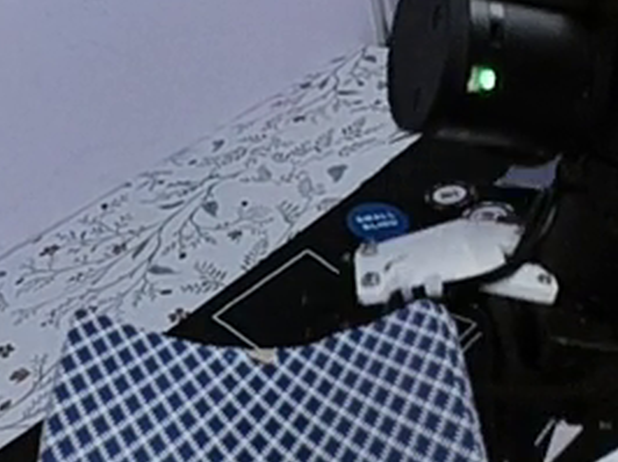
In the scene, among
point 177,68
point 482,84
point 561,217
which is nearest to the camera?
point 482,84

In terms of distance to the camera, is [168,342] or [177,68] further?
[177,68]

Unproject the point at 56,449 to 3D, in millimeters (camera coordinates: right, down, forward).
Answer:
(-33, 30, 100)

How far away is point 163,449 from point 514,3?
0.173 metres

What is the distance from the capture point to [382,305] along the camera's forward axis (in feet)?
0.947

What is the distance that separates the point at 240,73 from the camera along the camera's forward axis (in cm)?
86.6

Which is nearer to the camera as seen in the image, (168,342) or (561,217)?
(168,342)

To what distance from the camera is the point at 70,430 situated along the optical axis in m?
0.103

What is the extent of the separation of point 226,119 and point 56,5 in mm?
246

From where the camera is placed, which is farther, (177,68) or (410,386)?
(177,68)

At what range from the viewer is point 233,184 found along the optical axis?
741 millimetres

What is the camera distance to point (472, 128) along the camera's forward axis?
0.782 feet

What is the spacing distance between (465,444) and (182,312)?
1.631ft

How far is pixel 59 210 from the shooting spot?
0.743 meters

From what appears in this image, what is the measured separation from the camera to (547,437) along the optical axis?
1.001 ft

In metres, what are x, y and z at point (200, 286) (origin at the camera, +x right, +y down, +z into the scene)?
(-0.083, 0.043, 0.607)

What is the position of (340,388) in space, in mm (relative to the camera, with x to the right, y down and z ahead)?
(5, 23, 113)

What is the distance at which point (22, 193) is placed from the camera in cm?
70.9

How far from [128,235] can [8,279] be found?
11.7 centimetres

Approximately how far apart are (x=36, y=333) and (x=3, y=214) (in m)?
0.159

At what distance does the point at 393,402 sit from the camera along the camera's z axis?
109 millimetres

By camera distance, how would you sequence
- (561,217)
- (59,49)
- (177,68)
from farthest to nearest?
(177,68)
(59,49)
(561,217)

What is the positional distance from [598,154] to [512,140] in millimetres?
37
